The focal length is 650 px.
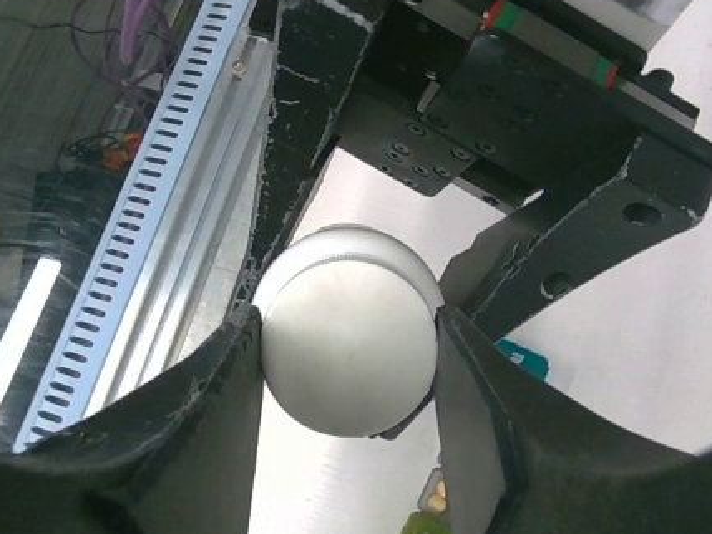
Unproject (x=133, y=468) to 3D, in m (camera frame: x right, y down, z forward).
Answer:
(-0.021, 0.019, 0.061)

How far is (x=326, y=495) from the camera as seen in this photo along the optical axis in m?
0.406

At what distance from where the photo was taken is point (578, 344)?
0.418 m

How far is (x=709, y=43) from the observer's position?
1.535 feet

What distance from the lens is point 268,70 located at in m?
0.495

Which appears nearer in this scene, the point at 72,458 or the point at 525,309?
the point at 72,458

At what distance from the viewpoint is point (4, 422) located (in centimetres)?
43.8

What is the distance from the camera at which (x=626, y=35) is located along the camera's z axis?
0.134m

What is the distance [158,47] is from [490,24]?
44.7 centimetres

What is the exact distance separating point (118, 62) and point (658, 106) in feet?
1.552

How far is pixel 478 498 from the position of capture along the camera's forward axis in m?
0.097

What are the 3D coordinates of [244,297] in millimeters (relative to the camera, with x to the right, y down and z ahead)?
(-32, 9, 188)

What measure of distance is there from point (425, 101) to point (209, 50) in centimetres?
37.7

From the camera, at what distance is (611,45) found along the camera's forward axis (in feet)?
0.444

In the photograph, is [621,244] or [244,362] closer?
[244,362]

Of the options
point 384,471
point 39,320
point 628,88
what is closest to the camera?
point 628,88

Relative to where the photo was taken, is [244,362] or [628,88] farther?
[628,88]

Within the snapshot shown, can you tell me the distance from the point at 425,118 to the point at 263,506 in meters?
0.312

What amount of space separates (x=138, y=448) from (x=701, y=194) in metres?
0.119

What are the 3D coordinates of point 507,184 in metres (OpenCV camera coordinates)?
(0.049, -0.027, 0.210)

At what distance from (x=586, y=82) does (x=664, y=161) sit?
2.3 cm

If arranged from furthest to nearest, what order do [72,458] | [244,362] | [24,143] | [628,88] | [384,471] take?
[24,143] > [384,471] > [628,88] > [244,362] > [72,458]

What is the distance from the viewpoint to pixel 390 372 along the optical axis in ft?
0.456
